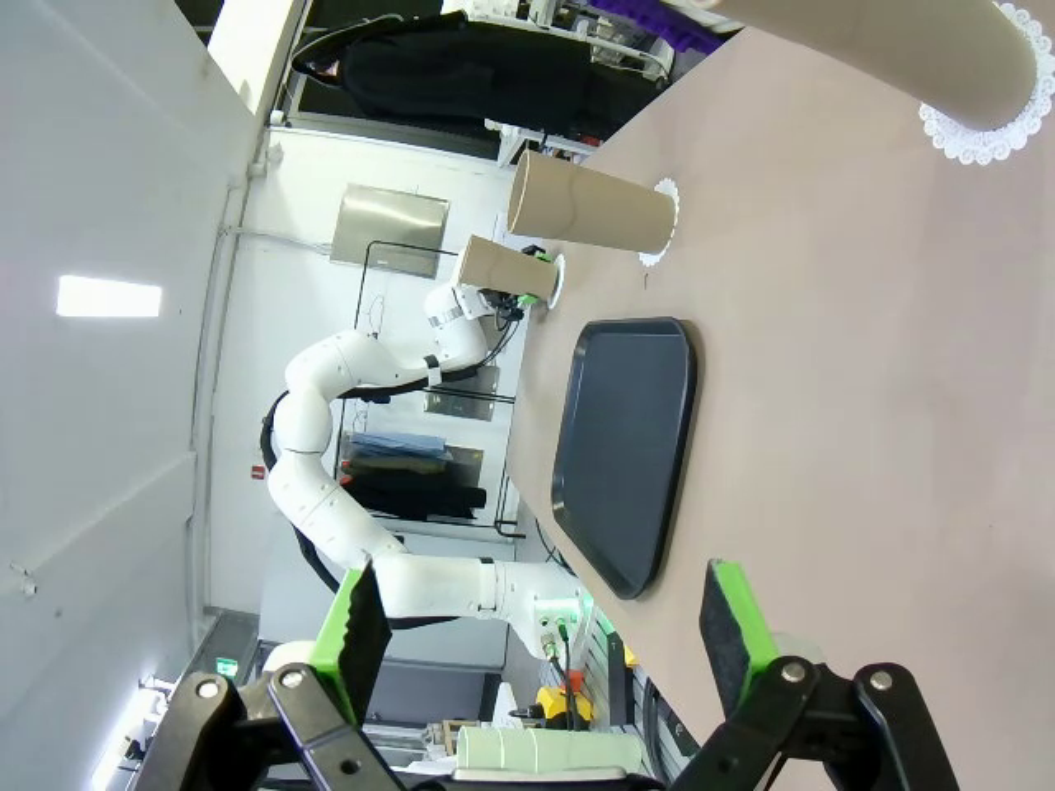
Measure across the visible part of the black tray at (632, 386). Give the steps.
True size ≈ 26.1 cm
Edge pixels: (600, 572), (643, 320)
Apparent size = √((643 - 600)² + (572 - 320)²) = 256 px
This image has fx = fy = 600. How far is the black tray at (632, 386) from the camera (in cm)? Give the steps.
Distance from the camera = focal length × true size / apparent size = 600 × 26.1 / 256 = 61.2 cm
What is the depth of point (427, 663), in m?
4.487
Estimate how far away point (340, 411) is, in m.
4.230
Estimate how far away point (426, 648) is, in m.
4.461
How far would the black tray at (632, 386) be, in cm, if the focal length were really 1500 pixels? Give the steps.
Distance from the camera = focal length × true size / apparent size = 1500 × 26.1 / 256 = 152.9 cm
